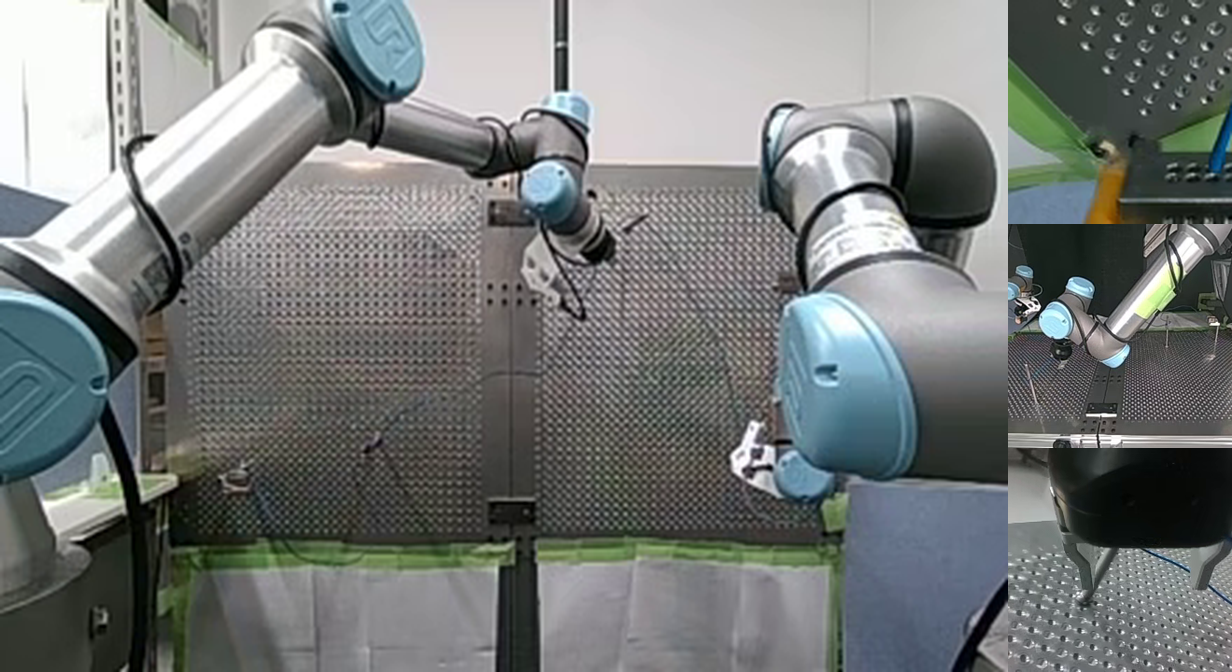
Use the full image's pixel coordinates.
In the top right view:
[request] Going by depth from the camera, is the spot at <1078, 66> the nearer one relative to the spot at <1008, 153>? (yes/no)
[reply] Yes.
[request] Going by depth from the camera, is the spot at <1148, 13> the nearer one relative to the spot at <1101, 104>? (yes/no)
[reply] Yes.
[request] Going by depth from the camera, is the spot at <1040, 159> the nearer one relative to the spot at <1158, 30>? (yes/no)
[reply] No.
